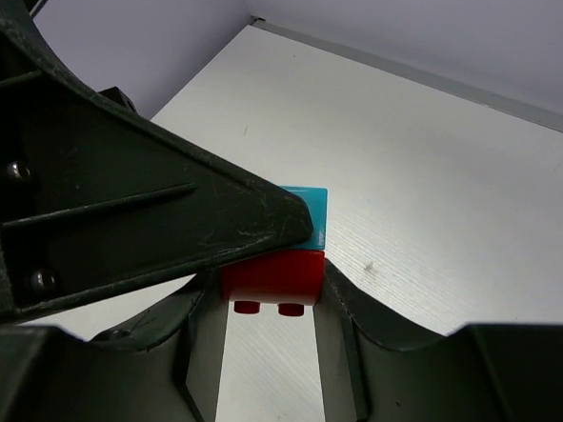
### Depth of the spot at x=92, y=59 from the viewer in inches?
around 23.7 inches

### Find the depth of the spot at x=336, y=39. (Unit: inches)
around 24.6 inches

### How far into the scene is the spot at x=229, y=31, counting from the camera in inches?
around 29.9 inches

### Need depth of the spot at x=151, y=97 from the camera. (Unit: inches)
around 27.9 inches

### Please tell me the depth of the spot at x=79, y=50 as seen from the camera. (Unit: inches)
around 22.8 inches

### How far off is the spot at x=236, y=380 from the spot at x=92, y=59 in inches?
around 21.3 inches

### How far away from the viewer does the spot at x=236, y=380 sit in inches?
around 15.7 inches

### how far away is the spot at x=389, y=147 from the camera in this shot
(Unit: inches)
around 19.0 inches

